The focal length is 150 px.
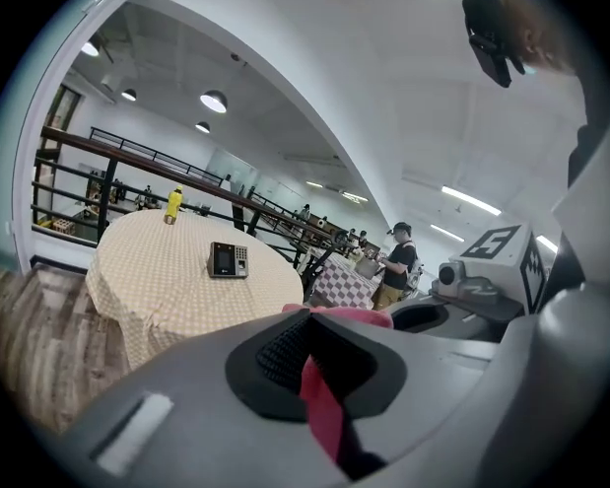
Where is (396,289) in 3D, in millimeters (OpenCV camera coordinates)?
(1265, 641, 1815)

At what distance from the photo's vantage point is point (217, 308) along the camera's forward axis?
0.40m

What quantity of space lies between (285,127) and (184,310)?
5.96 m

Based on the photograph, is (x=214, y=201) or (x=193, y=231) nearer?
(x=193, y=231)

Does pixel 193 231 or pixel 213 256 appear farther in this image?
pixel 193 231

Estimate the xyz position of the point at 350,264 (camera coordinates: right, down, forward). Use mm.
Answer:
(719, 333, 2285)

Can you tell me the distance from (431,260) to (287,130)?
302.53 inches

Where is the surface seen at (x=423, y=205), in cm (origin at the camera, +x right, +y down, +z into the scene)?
(457.3, -145.6, 468.0)

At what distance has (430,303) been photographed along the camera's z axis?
0.398ft

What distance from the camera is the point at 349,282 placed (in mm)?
1740

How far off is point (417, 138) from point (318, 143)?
10.772ft

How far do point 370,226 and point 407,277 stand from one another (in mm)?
4768

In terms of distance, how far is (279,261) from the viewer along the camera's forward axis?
3.314 ft

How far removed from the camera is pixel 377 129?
213.7 cm

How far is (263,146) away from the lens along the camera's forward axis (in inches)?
233.65

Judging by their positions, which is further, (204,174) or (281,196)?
(281,196)

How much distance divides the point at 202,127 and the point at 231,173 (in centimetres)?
264.2

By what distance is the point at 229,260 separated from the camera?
1.880ft

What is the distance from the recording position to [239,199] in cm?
143.6

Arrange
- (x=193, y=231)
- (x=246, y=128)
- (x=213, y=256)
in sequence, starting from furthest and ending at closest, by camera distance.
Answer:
(x=246, y=128) → (x=193, y=231) → (x=213, y=256)

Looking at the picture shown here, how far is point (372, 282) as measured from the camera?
74.42 inches

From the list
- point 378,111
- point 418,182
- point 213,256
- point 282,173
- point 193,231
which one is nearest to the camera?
point 213,256

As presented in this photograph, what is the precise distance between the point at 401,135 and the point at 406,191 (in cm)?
262.9
